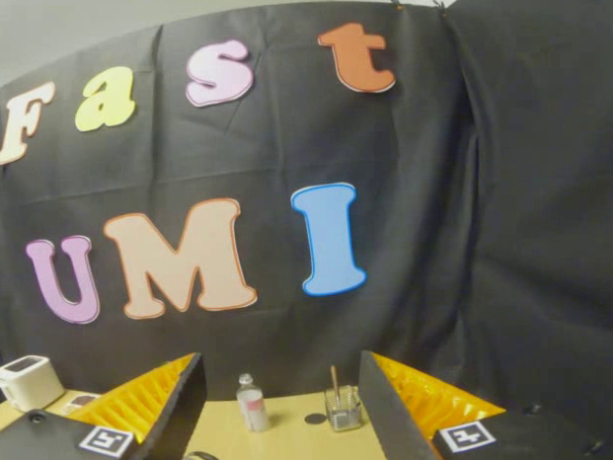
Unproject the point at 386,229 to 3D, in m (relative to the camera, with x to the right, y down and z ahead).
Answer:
(0.212, -0.001, 0.819)

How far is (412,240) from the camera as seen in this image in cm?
80.1

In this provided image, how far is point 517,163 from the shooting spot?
647mm

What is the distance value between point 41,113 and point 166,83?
0.483 m

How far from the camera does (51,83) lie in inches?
28.12

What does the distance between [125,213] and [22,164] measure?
497mm

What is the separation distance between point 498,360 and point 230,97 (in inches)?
43.66

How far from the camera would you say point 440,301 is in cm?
84.1

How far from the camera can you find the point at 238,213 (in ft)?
2.542

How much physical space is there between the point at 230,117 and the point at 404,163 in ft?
1.591

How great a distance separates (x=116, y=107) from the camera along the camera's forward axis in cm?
73.2

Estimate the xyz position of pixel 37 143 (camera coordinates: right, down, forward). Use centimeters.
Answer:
(-86.4, -31.9, 71.0)

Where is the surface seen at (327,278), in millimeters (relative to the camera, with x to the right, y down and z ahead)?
(54, 143, 805)

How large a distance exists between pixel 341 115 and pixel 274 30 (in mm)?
396

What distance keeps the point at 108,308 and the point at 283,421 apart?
1.943 ft

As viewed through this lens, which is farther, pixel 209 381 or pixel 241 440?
pixel 209 381

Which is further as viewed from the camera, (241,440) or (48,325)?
(48,325)

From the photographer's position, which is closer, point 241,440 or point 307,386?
point 241,440

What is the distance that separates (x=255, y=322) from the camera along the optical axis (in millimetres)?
790

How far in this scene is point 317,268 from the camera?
0.801 meters

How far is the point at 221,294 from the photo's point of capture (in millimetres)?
774
